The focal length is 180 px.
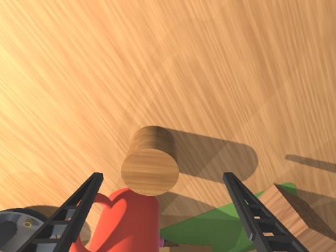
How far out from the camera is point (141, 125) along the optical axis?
190 millimetres

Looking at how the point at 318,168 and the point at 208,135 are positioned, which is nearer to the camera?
the point at 208,135

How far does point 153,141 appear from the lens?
15.8cm

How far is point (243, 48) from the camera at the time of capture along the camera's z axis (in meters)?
0.162

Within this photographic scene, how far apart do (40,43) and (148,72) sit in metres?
0.098

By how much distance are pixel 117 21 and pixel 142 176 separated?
135mm

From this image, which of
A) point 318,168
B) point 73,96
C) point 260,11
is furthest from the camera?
point 318,168

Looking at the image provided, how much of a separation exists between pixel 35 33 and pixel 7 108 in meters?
0.082

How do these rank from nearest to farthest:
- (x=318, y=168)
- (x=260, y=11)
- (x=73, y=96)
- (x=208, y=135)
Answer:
1. (x=260, y=11)
2. (x=73, y=96)
3. (x=208, y=135)
4. (x=318, y=168)

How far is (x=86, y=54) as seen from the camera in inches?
6.35

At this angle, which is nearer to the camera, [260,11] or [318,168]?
[260,11]

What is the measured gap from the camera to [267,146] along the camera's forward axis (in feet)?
0.670

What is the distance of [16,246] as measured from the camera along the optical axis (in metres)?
0.241

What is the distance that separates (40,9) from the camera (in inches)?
5.79

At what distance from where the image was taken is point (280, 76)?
0.568 feet

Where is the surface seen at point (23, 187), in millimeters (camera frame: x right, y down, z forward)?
(-179, 77, 220)

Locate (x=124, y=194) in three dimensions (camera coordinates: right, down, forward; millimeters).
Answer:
(-53, 83, 214)

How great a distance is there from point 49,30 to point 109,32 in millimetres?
52

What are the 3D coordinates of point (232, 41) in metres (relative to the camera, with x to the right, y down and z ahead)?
(0.057, -0.076, 0.160)

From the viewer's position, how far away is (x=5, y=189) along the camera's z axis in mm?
221

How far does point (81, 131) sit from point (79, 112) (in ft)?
0.073

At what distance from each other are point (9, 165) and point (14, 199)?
0.053 m

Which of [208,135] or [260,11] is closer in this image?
[260,11]
